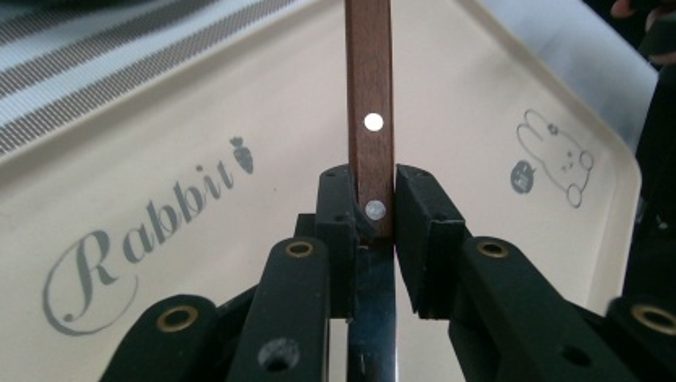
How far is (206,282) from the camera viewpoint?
14.3 centimetres

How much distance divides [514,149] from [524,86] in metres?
0.075

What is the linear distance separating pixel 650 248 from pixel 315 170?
0.890ft

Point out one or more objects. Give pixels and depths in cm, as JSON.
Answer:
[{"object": "handle", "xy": [368, 94], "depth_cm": 10.3}, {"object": "tray", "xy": [196, 118], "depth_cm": 16.9}]

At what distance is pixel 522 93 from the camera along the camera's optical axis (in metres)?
0.290

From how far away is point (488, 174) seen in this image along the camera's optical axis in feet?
0.772

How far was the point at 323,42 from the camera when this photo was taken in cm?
22.3

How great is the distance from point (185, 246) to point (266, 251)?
3.4 centimetres

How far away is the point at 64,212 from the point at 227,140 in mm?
72

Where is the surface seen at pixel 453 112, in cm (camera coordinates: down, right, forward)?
(-5.5, 8.1, 24.6)

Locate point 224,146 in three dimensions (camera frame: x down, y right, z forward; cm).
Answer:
(-2.1, -5.5, 17.0)

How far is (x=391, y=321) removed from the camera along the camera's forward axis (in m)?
0.093

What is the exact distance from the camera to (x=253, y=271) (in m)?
0.152

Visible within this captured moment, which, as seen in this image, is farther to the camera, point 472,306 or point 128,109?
point 128,109

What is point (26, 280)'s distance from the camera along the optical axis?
4.76 inches

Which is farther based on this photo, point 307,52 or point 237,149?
point 307,52

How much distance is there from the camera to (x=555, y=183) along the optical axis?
25.8 centimetres

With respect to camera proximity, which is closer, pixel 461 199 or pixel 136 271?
pixel 136 271
